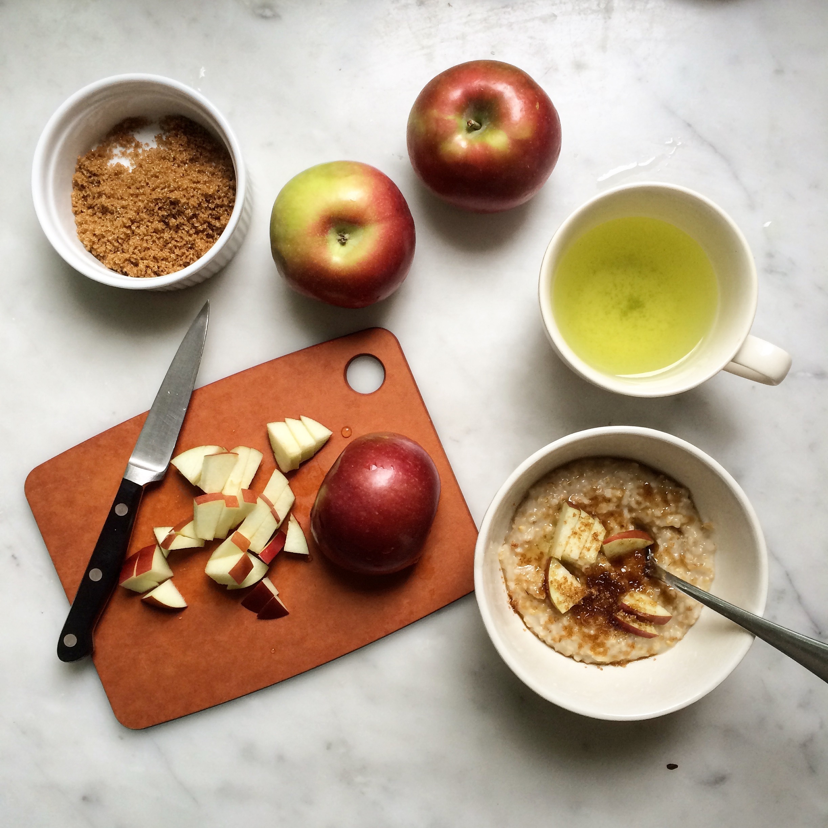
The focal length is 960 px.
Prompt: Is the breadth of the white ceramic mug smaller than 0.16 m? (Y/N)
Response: Y

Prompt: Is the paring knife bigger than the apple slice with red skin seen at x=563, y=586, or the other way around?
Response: paring knife

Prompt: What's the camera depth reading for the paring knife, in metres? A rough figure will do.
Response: 0.47

